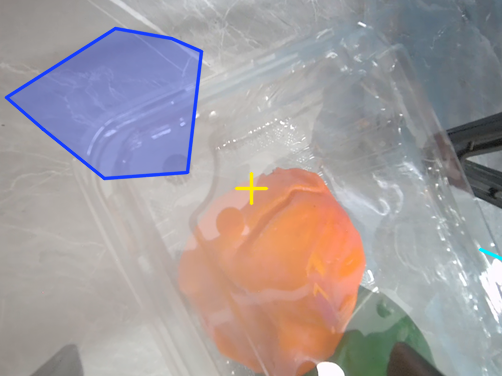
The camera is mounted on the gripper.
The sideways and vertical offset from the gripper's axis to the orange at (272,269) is 11mm right and 14mm up.
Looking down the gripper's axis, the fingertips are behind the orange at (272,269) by 22mm.
